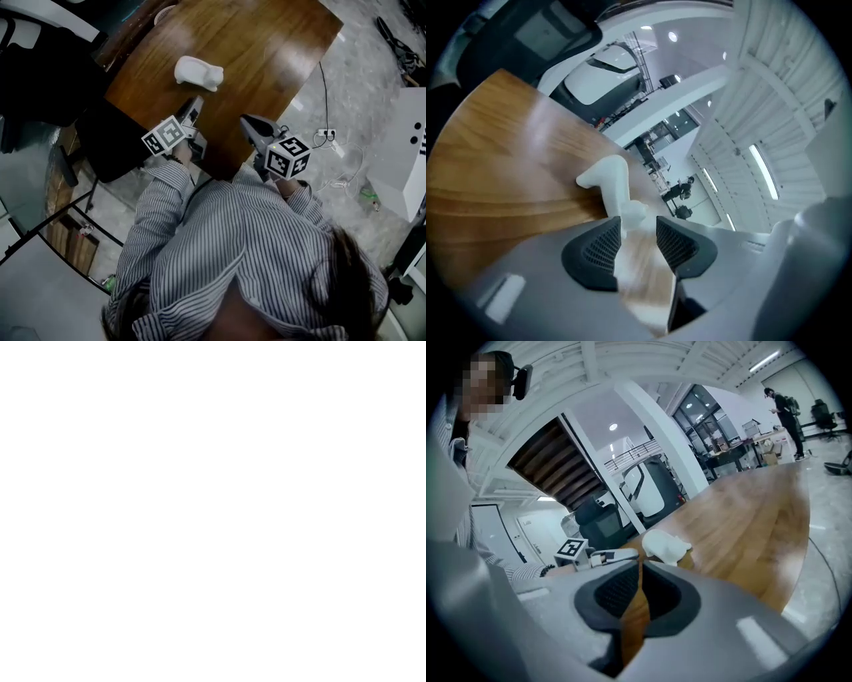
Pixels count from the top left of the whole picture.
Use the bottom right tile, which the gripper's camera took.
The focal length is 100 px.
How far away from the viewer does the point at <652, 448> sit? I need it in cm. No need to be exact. 616
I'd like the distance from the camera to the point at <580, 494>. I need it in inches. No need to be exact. 96
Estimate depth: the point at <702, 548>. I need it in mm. 241
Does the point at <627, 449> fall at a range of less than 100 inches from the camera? no
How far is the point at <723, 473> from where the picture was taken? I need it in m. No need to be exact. 1.17
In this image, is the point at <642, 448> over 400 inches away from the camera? no
